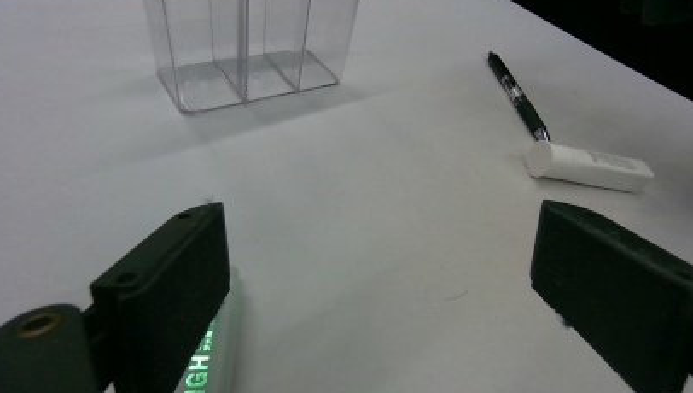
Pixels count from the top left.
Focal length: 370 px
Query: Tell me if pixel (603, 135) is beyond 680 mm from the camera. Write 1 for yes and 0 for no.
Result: 0
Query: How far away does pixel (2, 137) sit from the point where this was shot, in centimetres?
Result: 20.0 cm
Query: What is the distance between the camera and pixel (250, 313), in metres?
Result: 0.164 m
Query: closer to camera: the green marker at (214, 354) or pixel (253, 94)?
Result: the green marker at (214, 354)
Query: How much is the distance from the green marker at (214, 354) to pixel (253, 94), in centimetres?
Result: 17.6 cm
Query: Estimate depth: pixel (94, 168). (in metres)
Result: 0.198 m
